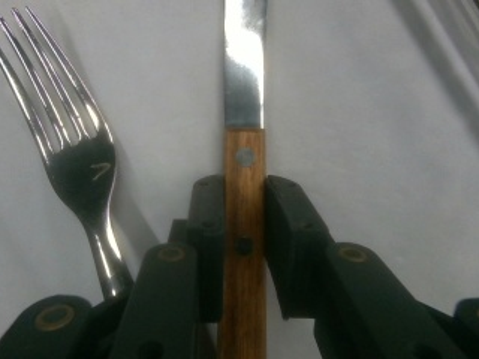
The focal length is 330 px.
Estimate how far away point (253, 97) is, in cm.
10.5
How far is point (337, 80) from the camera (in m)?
0.115
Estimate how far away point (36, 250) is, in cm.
11.0
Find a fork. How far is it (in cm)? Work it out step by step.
Pixel: (75, 145)
Edges: (42, 161), (109, 130)
Size in the image = √((109 - 42)² + (161 - 130)²) = 74 px
True size ≈ 2.4 cm
Distance = focal length · true size / size in the image = 330 · 2.4 / 74 = 10.7 cm
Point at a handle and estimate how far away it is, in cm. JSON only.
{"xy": [243, 325], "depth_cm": 8.4}
